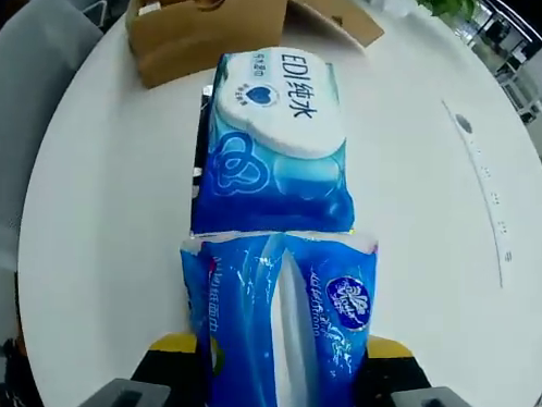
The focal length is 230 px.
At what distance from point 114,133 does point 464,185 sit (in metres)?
0.388

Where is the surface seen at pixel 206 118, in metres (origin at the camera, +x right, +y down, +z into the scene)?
(-0.057, -0.076, 0.188)

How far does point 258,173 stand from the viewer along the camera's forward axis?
0.112 metres

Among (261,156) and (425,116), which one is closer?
(261,156)

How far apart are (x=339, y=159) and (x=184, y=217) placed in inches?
4.42

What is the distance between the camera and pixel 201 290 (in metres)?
0.087

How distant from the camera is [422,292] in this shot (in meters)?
0.157

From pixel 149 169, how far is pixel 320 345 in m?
0.175

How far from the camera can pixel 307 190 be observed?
11.5 centimetres

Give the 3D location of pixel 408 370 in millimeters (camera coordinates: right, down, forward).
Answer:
(51, 60, 57)

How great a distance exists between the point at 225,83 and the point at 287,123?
0.048 meters

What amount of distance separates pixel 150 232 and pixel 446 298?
0.264 m

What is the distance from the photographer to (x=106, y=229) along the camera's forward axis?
14.9 cm

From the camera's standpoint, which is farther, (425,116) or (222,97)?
(425,116)

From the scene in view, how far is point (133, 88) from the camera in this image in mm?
203

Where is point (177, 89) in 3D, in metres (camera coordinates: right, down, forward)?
(-0.096, -0.120, 0.204)

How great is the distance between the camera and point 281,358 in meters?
0.064

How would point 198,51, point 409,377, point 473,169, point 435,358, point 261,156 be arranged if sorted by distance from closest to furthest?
point 409,377, point 261,156, point 435,358, point 198,51, point 473,169

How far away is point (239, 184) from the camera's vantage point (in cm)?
11.1

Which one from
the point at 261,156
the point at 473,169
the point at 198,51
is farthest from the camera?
the point at 473,169

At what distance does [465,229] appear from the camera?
7.30 inches

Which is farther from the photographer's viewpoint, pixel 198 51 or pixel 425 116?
pixel 425 116

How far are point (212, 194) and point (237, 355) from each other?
0.075 meters
